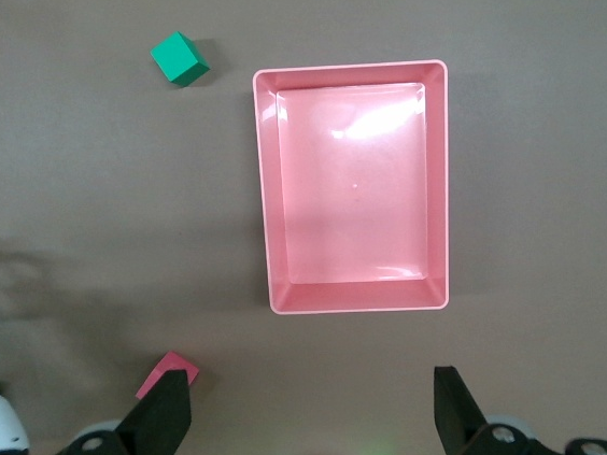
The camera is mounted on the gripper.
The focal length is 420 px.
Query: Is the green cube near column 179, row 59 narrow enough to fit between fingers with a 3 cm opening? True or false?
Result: false
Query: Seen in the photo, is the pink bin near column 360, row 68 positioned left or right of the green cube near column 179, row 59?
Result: right
